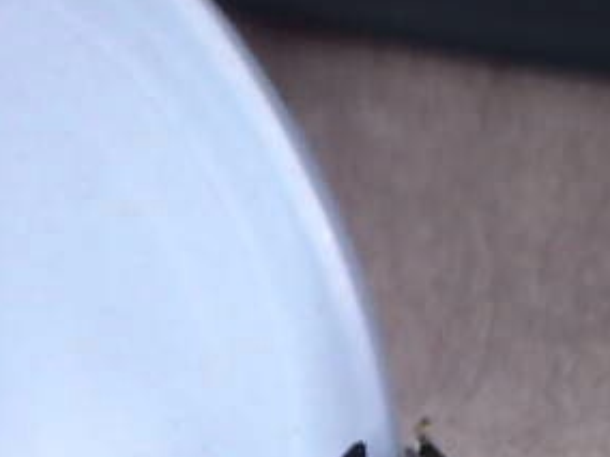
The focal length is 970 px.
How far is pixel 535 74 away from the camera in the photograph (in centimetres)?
29.9

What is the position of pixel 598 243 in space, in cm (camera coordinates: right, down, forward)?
(8.8, 0.4, 28.5)

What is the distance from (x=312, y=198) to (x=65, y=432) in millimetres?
83

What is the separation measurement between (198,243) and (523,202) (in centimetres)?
16.3

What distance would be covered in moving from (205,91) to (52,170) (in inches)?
1.39

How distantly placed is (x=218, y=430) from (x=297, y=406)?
0.017 metres

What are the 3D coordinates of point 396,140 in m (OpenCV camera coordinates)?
(0.030, -0.029, 0.314)

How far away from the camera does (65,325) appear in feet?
0.572

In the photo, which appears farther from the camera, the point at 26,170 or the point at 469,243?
the point at 469,243

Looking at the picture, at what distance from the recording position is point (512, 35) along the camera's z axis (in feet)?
0.977

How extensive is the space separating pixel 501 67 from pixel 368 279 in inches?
3.13

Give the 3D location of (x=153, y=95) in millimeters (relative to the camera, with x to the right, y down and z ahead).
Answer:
(-23, -20, 152)

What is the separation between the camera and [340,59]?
32.5 centimetres

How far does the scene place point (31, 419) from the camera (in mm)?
183

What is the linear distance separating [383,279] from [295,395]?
158 mm

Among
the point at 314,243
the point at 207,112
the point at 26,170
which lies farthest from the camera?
the point at 26,170

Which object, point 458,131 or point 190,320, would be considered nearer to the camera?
point 190,320

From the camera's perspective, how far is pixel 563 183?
0.956ft

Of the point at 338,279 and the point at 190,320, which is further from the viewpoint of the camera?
the point at 190,320

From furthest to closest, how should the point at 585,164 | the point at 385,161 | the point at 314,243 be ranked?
the point at 385,161 → the point at 585,164 → the point at 314,243

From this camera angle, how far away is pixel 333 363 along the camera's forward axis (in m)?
0.147

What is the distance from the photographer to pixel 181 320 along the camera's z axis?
0.534 feet

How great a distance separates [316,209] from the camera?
12.3 cm
